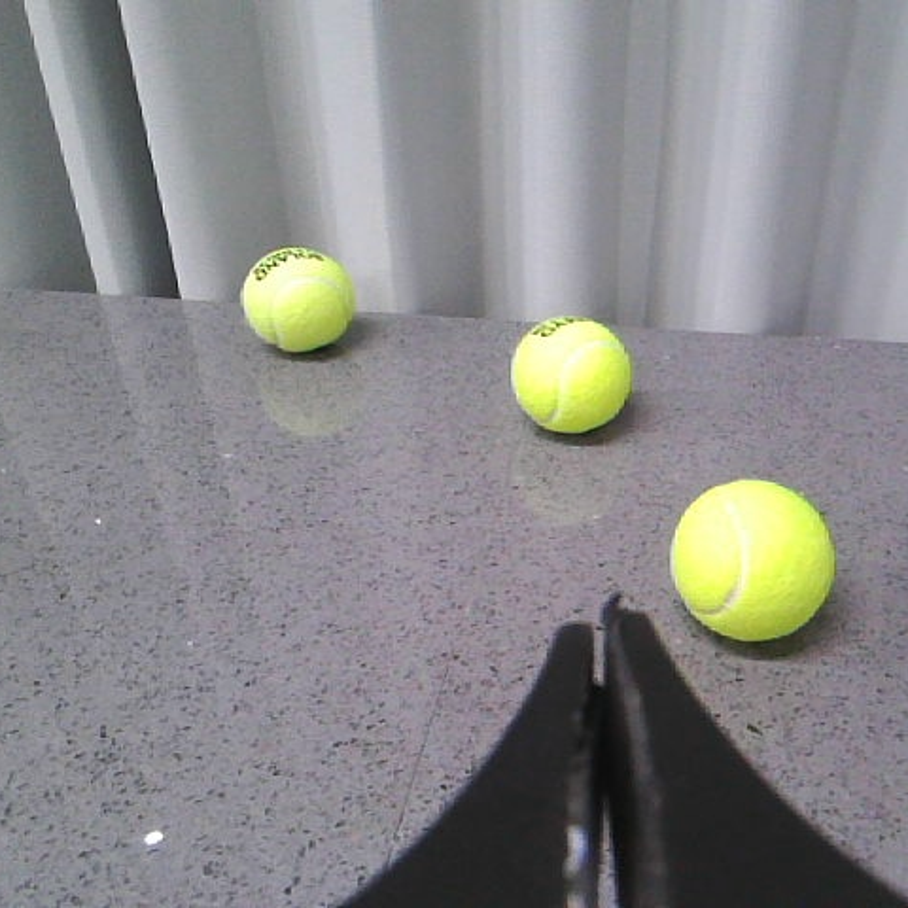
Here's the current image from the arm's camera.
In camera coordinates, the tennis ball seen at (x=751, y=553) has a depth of 37cm.
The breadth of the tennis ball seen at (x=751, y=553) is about 7cm.
